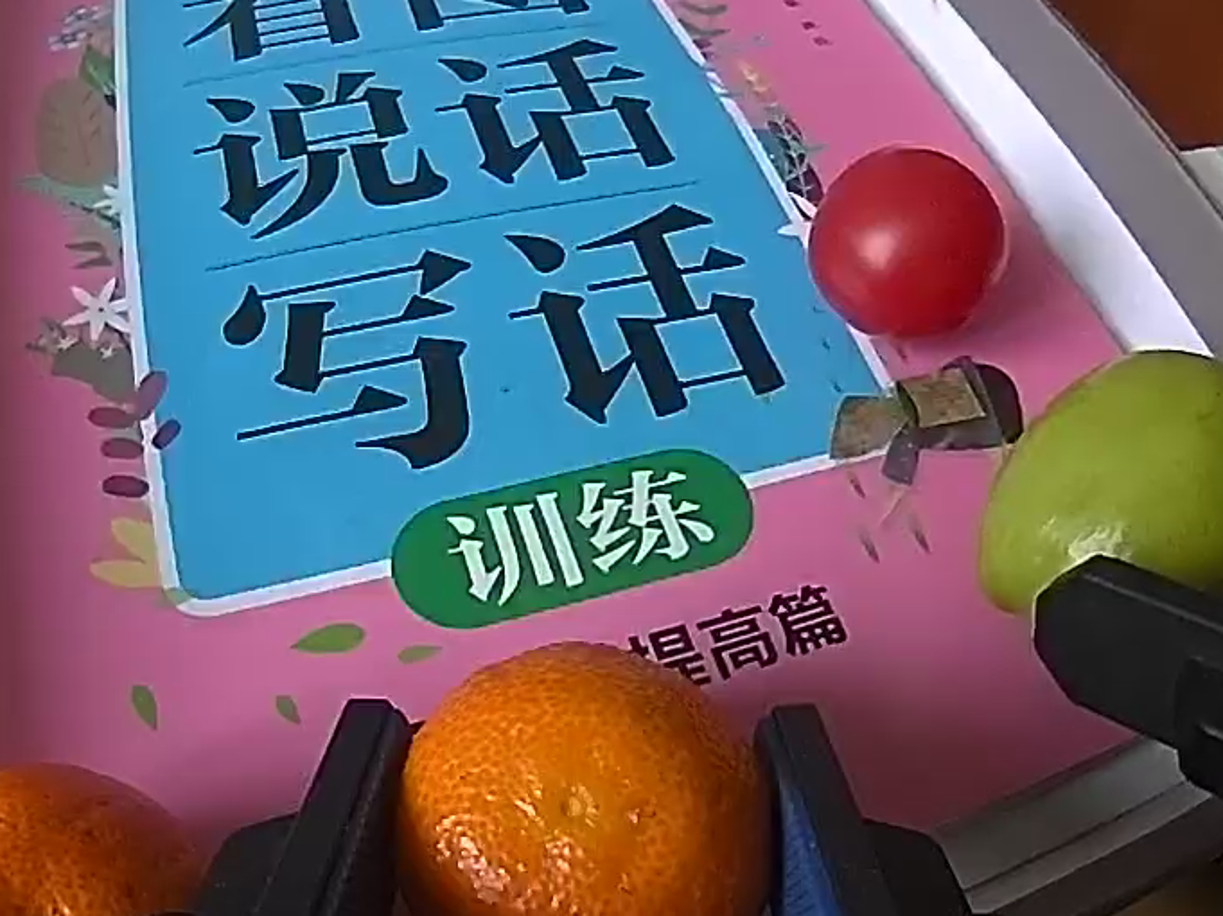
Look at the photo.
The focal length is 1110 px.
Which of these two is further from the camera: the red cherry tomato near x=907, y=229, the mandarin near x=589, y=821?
The red cherry tomato
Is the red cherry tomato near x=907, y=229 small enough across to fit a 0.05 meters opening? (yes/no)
Yes
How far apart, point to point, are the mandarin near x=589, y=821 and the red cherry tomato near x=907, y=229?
Approx. 10.5 centimeters
